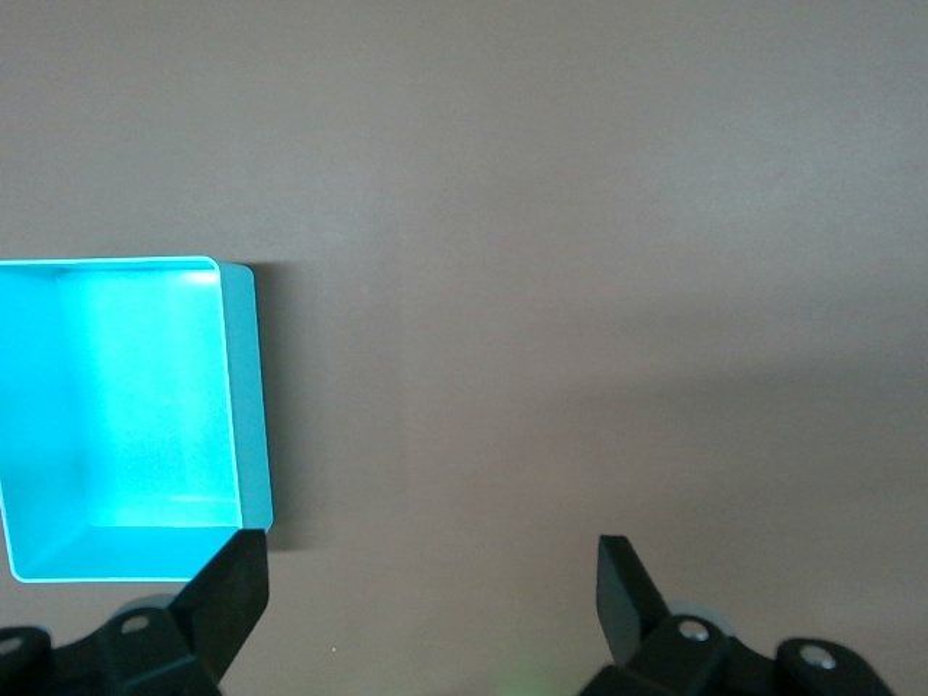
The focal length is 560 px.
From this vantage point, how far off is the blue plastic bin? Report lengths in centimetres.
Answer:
About 63.8 centimeters.
